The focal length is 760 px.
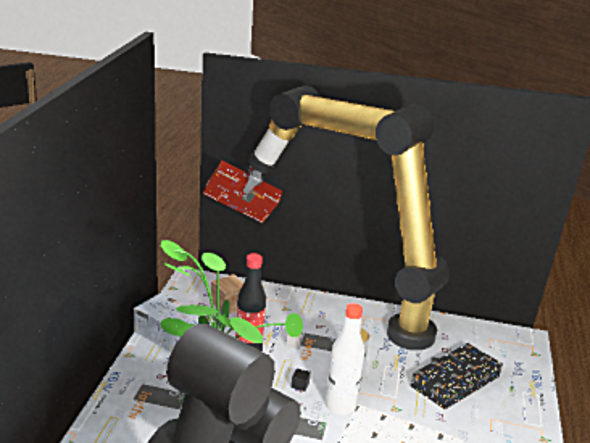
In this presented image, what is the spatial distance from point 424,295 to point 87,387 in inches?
29.27

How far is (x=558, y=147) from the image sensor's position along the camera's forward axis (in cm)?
183.5

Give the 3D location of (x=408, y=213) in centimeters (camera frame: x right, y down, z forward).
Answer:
(23.1, -1.5, 159.5)

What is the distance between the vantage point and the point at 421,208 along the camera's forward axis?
5.218 ft

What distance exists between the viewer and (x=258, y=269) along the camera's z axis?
1.54m

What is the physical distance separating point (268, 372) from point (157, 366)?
0.54m

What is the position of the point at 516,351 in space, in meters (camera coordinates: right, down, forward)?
(0.490, 0.291, 1.719)

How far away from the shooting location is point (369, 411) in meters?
1.49

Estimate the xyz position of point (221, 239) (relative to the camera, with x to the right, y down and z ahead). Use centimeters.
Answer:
(-20.4, 4.9, 211.8)

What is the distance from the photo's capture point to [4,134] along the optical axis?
1.12 metres

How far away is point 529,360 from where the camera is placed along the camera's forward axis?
66.76 inches

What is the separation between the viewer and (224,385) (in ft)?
3.35

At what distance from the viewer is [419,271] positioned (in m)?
1.61

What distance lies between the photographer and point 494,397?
1569 millimetres
